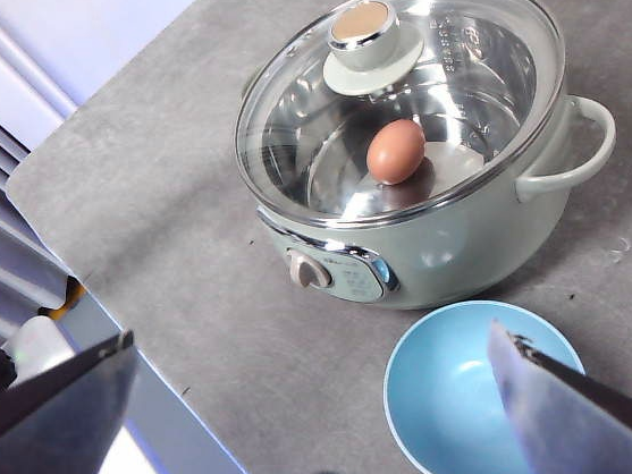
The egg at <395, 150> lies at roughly 405 mm from the camera.
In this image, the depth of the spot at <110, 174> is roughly 692 mm.
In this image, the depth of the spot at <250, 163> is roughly 402 mm.
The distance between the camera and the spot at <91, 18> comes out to 1294 mm.
